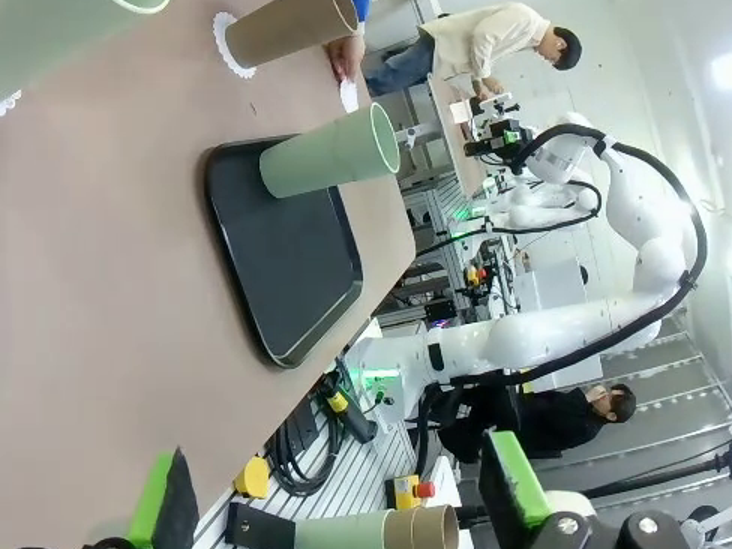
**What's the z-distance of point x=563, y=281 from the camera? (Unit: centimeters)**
261.1 cm

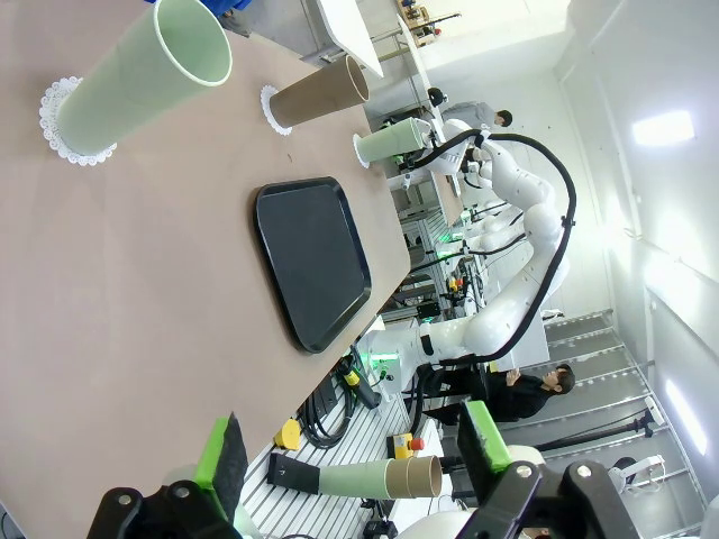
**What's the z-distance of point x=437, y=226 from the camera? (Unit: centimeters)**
285.1 cm

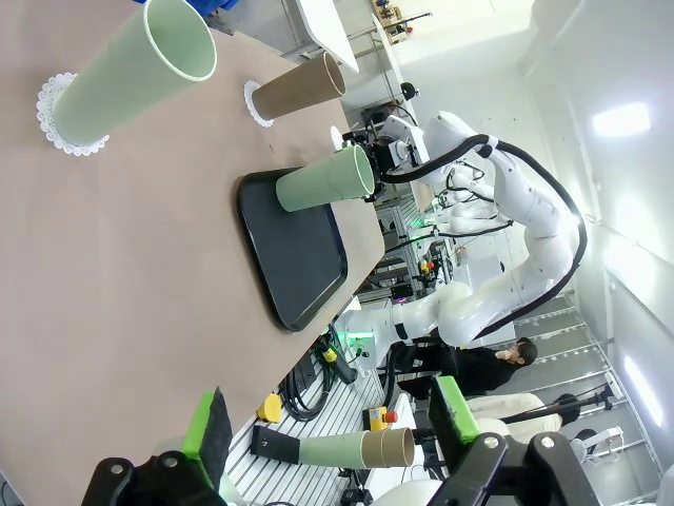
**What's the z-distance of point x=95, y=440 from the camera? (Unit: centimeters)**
26.1 cm

